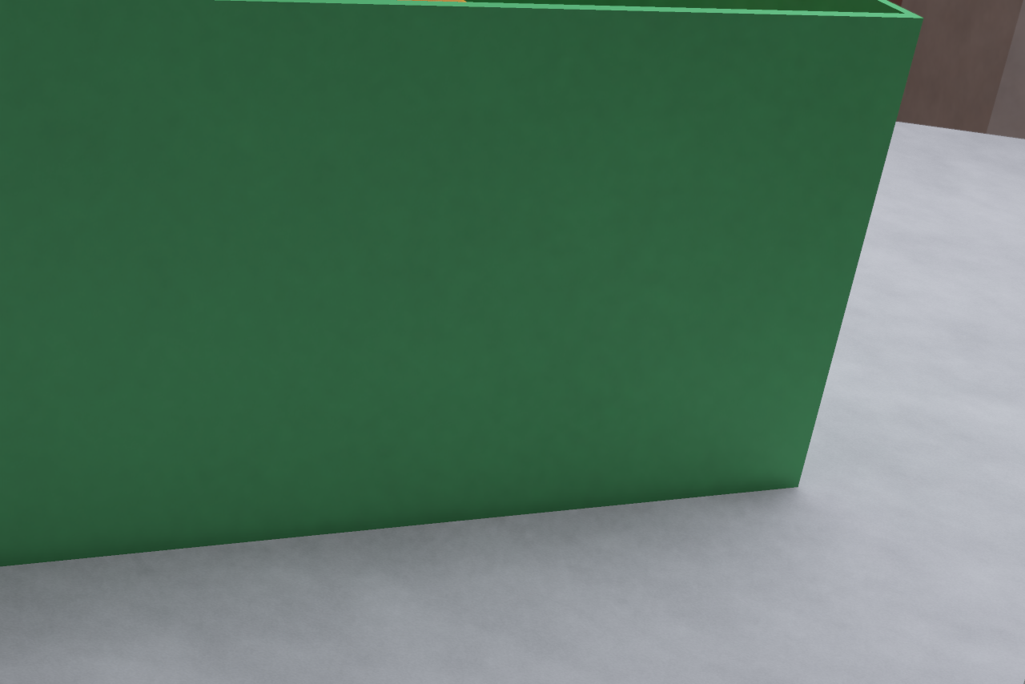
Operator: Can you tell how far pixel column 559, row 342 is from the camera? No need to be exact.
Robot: approximately 1.00m
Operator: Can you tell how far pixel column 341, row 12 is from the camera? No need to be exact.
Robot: approximately 0.90m
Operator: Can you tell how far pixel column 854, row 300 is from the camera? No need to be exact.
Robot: approximately 1.31m
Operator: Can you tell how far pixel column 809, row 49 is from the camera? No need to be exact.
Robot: approximately 1.02m
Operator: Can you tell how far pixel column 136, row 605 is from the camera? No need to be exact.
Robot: approximately 0.90m
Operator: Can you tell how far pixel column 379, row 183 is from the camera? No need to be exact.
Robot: approximately 0.93m
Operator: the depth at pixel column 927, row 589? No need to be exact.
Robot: approximately 1.04m
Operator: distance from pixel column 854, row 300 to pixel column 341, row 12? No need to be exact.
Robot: approximately 0.46m
